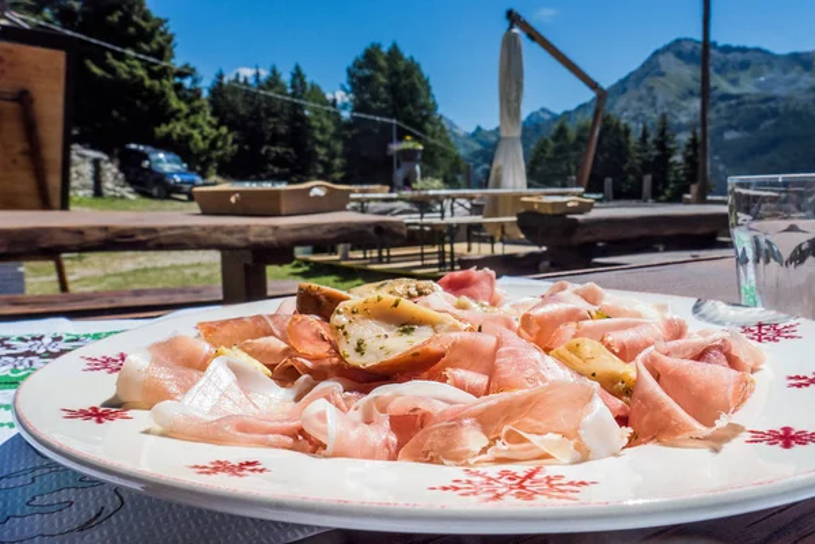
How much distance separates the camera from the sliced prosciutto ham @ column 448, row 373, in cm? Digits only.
34.8

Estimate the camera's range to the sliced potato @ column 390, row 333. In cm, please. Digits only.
34.9

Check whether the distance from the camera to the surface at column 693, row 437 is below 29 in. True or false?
True

